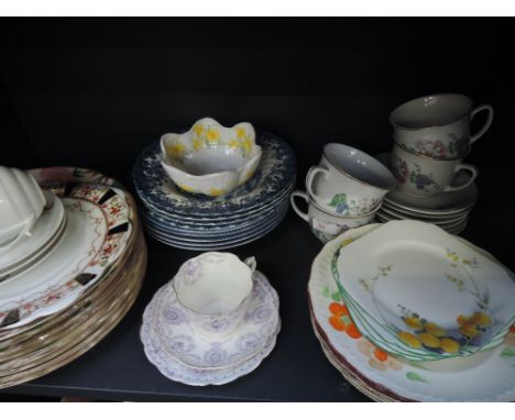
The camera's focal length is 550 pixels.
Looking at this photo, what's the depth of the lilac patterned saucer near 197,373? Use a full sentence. Along the camera's viewing axis, the lilac patterned saucer near 197,373 is 60.6 centimetres out.
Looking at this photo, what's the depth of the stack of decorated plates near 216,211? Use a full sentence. Along the camera's viewing axis, the stack of decorated plates near 216,211 is 69.2 centimetres out.
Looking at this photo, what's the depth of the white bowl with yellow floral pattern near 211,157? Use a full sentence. Along the camera's viewing axis, the white bowl with yellow floral pattern near 211,157 is 79.1 centimetres out.
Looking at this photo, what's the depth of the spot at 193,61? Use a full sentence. Along the camera's viewing axis, the spot at 193,61 is 75.5 centimetres out.
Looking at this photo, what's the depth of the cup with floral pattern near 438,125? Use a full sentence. Along the camera's viewing axis, the cup with floral pattern near 438,125 is 67.8 centimetres out.
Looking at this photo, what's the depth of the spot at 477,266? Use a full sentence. Along the camera's viewing axis, the spot at 477,266 is 63.8 centimetres out.
